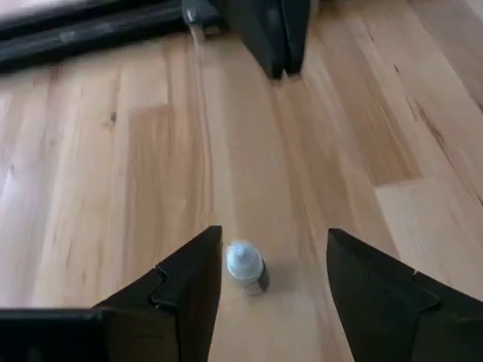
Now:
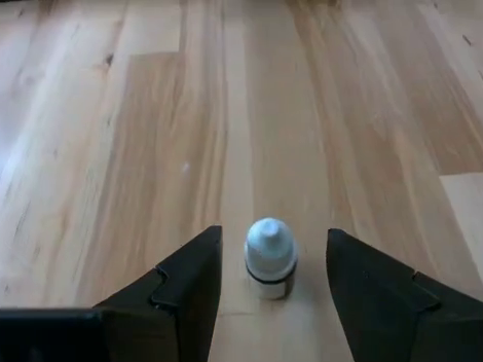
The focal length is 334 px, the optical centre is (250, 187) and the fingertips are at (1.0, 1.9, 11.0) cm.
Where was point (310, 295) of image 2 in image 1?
[284, 291]
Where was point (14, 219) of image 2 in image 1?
[63, 255]
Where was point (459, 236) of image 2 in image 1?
[388, 233]
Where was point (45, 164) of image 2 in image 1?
[79, 212]
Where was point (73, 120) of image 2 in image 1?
[93, 174]
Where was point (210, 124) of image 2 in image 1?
[199, 166]
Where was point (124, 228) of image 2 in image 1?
[145, 256]
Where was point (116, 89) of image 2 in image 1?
[123, 144]
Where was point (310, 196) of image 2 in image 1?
[278, 213]
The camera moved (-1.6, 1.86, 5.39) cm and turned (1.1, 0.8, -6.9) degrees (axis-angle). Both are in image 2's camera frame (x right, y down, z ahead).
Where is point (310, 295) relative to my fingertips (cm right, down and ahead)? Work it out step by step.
Same point in image 1: (284, 291)
Lens distortion: small
Without the rotation = (284, 291) rotated by (-1.1, -0.8, 6.9) degrees = (266, 301)
Disparity in x = 266 − 310 = -44 px
Pixels from centre = 266 − 250 = 16 px
Depth = (focal length × move right − pixels from centre × move ahead) ÷ disparity = (334 × (-1.6) − 16 × 5.39) ÷ (-44) = (-534.4 − 86.24) ÷ (-44) = -620.64 ÷ (-44) = 14.1 cm
Right of the camera = (x − centre x) × depth ÷ focal length = (310 − 250) × 14.1 ÷ 334 = 2.5 cm
Down from the camera = (y − centre y) × depth ÷ focal length = (295 − 187) × 14.1 ÷ 334 = 4.6 cm
From the fingertips = (right, down, depth) − fingertips = (2.5, 4.6, 14.1) − (1.0, 1.9, 11.0) = (1.5, 2.7, 3.1) cm
Between the fingers? no
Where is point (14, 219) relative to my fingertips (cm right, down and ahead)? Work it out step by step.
Same point in image 1: (63, 255)
Lens distortion: small
Without the rotation = (63, 255) rotated by (-1.1, -0.8, 6.9) degrees = (49, 239)
Disparity in x = 49 − 14 = 35 px
Pixels from centre = 49 − 250 = -201 px
Depth = (focal length × move right − pixels from centre × move ahead) ÷ disparity = (334 × (-1.6) − (-201) × 5.39) ÷ 35 = (-534.4 − (-1083.39)) ÷ 35 = 548.99 ÷ 35 = 15.7 cm
Right of the camera ≈ -11.3 cm
Down from the camera ≈ 1.5 cm
From the fingertips = (right, down, depth) − fingertips = (-11.3, 1.5, 15.7) − (1.0, 1.9, 11.0) = (-12.3, -0.4, 4.7) cm
Between the fingers? no
